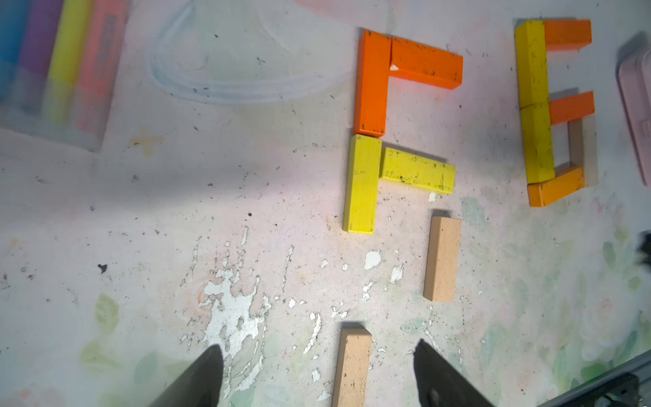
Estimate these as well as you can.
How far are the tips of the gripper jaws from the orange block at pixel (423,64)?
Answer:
around 267 millimeters
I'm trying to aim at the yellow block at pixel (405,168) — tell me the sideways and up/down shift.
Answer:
right by 90 millimeters, then up by 22 millimeters
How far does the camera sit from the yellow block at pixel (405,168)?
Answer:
around 236 millimeters
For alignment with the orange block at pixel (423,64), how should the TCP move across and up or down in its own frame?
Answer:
right by 109 millimeters, then up by 113 millimeters
